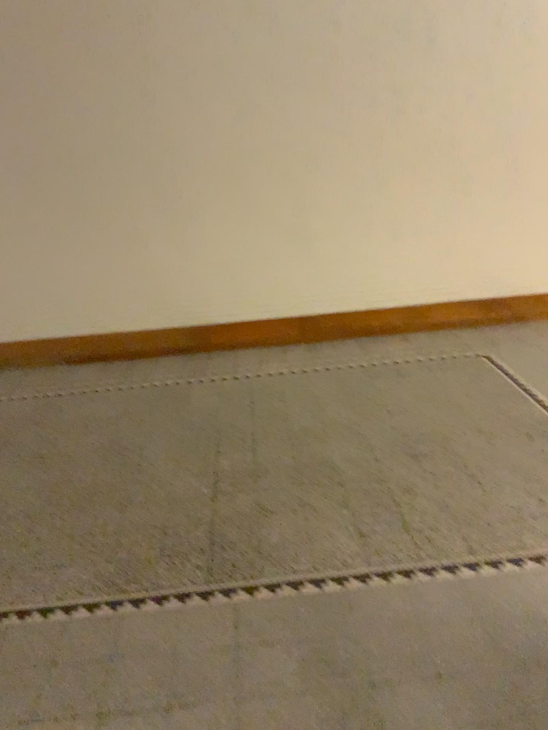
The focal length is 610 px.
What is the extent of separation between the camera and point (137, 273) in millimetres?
4551

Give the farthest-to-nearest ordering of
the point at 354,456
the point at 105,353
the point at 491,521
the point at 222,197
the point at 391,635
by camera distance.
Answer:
1. the point at 105,353
2. the point at 222,197
3. the point at 354,456
4. the point at 491,521
5. the point at 391,635

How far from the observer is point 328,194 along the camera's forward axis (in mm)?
4418

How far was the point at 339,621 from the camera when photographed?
2037 millimetres

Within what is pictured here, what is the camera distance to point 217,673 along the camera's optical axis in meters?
1.87

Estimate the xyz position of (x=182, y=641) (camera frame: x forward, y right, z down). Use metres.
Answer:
(2.01, -0.30, 0.95)

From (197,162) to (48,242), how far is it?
1238mm

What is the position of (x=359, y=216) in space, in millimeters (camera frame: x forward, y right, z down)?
(4480, 643, -1039)

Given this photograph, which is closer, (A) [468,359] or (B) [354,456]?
(B) [354,456]

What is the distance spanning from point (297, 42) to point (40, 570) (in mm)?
3573

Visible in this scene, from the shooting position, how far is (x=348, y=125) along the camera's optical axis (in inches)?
168

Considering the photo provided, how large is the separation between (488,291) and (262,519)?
296 cm

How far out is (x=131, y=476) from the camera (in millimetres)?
3086

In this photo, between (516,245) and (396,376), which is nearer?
(396,376)

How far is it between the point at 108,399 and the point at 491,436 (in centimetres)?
244

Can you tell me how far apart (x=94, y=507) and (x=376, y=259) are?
2.81 m

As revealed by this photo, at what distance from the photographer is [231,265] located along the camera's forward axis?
15.0 feet

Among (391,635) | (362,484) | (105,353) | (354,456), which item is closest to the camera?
(391,635)

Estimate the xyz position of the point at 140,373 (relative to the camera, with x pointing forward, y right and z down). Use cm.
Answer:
(452, -99, 12)

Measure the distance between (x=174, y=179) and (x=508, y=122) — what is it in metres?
2.41

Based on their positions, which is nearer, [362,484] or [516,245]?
[362,484]

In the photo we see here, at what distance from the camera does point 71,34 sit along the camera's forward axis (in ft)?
13.1

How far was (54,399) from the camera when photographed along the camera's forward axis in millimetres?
4152
